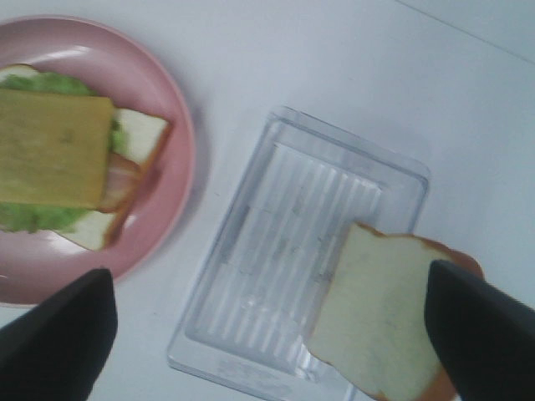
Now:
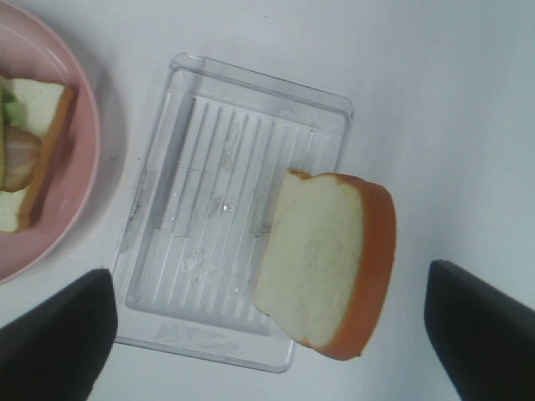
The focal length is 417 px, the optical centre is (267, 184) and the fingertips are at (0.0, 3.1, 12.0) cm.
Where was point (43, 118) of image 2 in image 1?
[142, 148]
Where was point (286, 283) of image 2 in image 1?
[355, 335]
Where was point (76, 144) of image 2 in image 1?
[163, 175]
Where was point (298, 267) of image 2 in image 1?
[371, 321]
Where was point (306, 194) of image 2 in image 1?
[381, 251]
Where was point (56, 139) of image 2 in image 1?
[148, 169]
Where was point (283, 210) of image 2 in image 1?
[351, 262]
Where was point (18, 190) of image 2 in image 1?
[111, 212]
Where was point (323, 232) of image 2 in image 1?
[404, 292]
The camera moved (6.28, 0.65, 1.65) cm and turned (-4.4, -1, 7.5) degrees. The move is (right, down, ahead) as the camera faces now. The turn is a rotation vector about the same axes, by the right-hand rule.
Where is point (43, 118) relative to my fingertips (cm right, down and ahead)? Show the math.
Same point in image 1: (142, 148)
Lens distortion: small
With the camera's turn undone = (142, 148) rotated by (4.4, 1, -7.5) degrees = (143, 132)
Disparity in x = 143 - 43 = 100 px
Pixels from centre = 143 - 267 = -124 px
Depth = (focal length * move right - pixels from centre * move ahead) / disparity = (417 * 6.28 - (-124) * 1.65) / 100 = (2618.76 - (-204.6)) / 100 = 2823.36 / 100 = 28.2 cm
Right of the camera ≈ -15.0 cm
Down from the camera ≈ -4.4 cm
From the fingertips = (right, down, depth) - fingertips = (-15.0, -4.4, 28.2) - (0.0, 3.1, 12.0) = (-15.0, -7.5, 16.2) cm
If I closed now, would that point be between the fingertips? no
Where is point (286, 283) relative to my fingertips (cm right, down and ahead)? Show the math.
Same point in image 1: (355, 335)
Lens distortion: small
With the camera's turn undone = (355, 335) rotated by (4.4, 1, -7.5) degrees = (377, 287)
Disparity in x = 377 - 286 = 91 px
Pixels from centre = 377 - 267 = 110 px
Depth = (focal length * move right - pixels from centre * move ahead) / disparity = (417 * 6.28 - 110 * 1.65) / 91 = (2618.76 - 181.5) / 91 = 2437.26 / 91 = 26.8 cm
Right of the camera = (x - centre x) * depth / focal length = (286 - 267) * 26.8 / 417 = 1.2 cm
Down from the camera = (y - centre y) * depth / focal length = (283 - 184) * 26.8 / 417 = 6.4 cm
From the fingertips = (right, down, depth) - fingertips = (1.2, 6.4, 26.8) - (0.0, 3.1, 12.0) = (1.2, 3.3, 14.8) cm
If I closed now, would that point be between the fingertips? no
